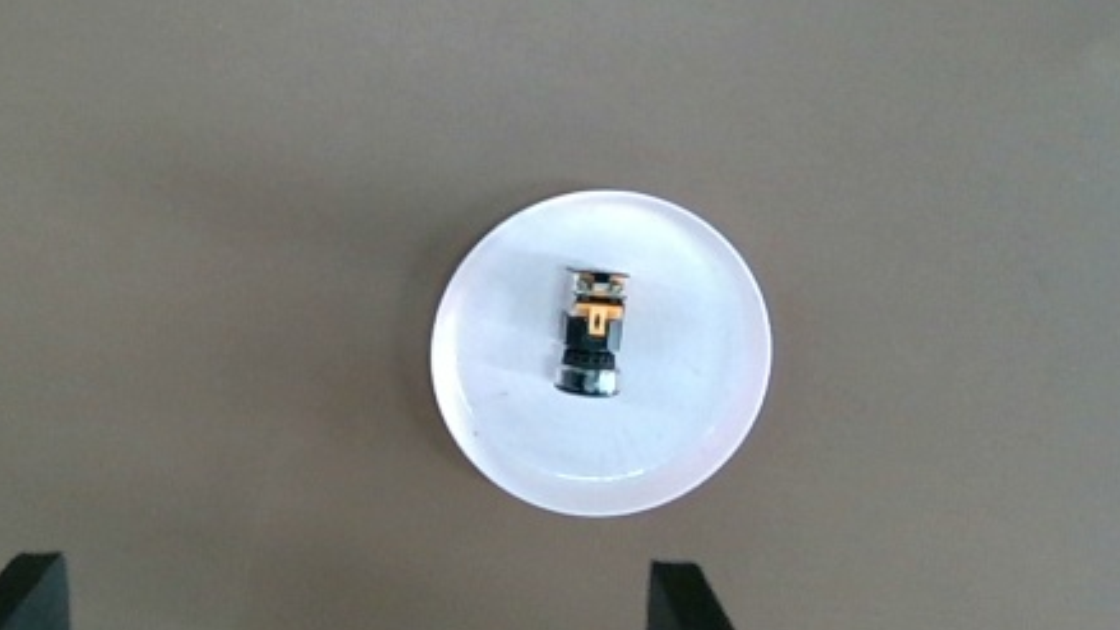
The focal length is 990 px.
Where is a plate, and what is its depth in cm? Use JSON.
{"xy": [621, 452], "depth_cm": 55.9}
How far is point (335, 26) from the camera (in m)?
0.528
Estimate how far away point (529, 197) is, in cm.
54.2
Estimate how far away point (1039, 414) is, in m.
0.554
